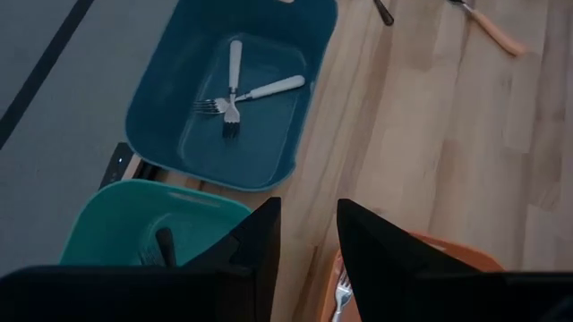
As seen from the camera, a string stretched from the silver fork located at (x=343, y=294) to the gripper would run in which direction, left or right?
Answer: left
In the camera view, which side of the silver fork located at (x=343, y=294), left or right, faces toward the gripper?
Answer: left
